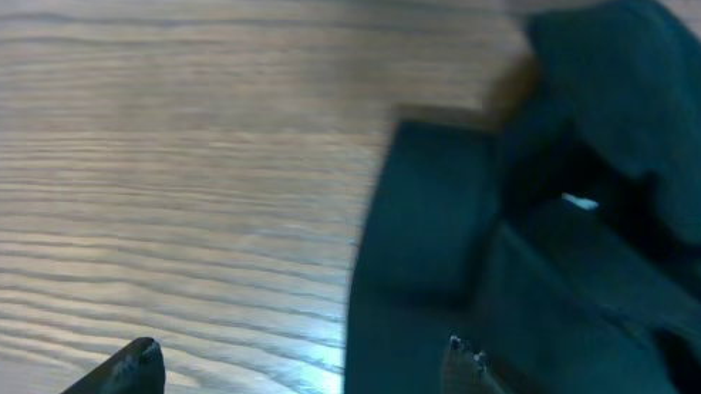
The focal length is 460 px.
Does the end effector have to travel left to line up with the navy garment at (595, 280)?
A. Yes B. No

B

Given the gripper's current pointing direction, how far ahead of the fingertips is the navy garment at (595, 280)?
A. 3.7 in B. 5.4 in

A

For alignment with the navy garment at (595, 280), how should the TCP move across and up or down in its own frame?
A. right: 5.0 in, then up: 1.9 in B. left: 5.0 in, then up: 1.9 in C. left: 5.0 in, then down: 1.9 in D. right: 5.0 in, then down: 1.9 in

D

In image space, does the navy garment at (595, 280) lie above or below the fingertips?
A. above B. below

A

